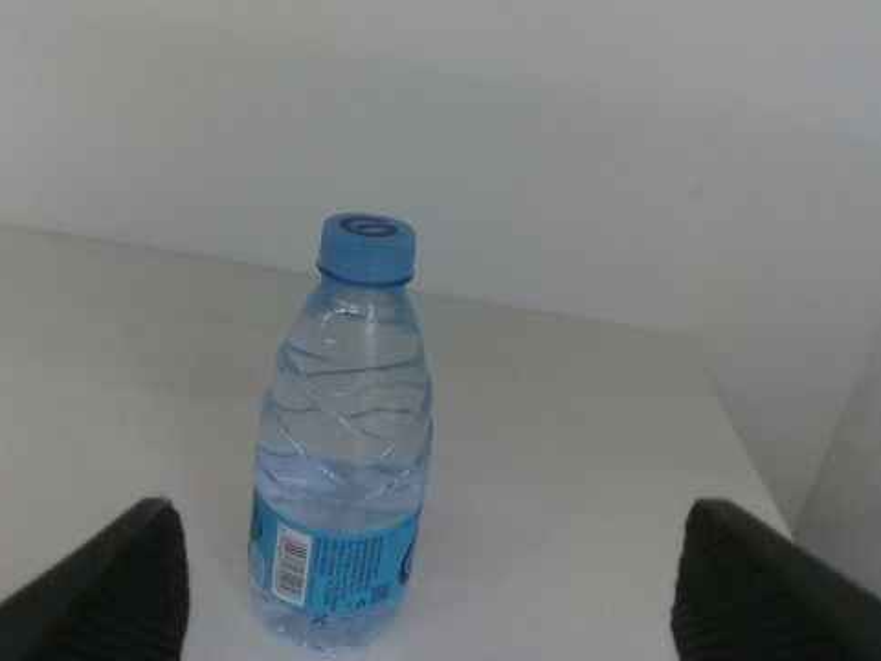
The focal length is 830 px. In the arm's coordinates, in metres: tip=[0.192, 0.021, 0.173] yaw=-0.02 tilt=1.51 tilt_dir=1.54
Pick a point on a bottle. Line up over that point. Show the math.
Bottle: at (344, 448)
Where the gripper would land: below the image
Gap right in the image ≈ -0.014 m
Gap up in the image ≈ 0.141 m
Image right, in the arm's axes = (cos(yaw), sin(yaw)) = (cos(-0.02), sin(-0.02)) = (1.000, -0.020)
Image up, in the arm's axes = (-sin(yaw), cos(yaw)) = (0.020, 1.000)
Move = gap right * image right + gap up * image up = -0.014 * (1.000, -0.020) + 0.141 * (0.020, 1.000) = (-0.011, 0.141) m
New position = tip + move = (0.192, 0.021) + (-0.011, 0.141) = (0.181, 0.162) m
Distance to move = sqrt((-0.011)^2 + 0.141^2) = 0.141 m
Already lined up (within 0.02 m)? 0.141 >= 0.02, so no
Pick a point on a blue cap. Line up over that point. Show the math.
Blue cap: at (368, 241)
Where the gripper would land: below the image
Gap right in the image ≈ -0.015 m
Gap up in the image ≈ 0.160 m
Image right, in the arm's axes = (cos(yaw), sin(yaw)) = (cos(-0.02), sin(-0.02)) = (1.000, -0.020)
Image up, in the arm's axes = (-sin(yaw), cos(yaw)) = (0.020, 1.000)
Move = gap right * image right + gap up * image up = -0.015 * (1.000, -0.020) + 0.160 * (0.020, 1.000) = (-0.012, 0.160) m
New position = tip + move = (0.192, 0.021) + (-0.012, 0.160) = (0.180, 0.181) m
Distance to move = sqrt((-0.012)^2 + 0.160^2) = 0.160 m
Already lined up (within 0.02 m)? 0.160 >= 0.02, so no
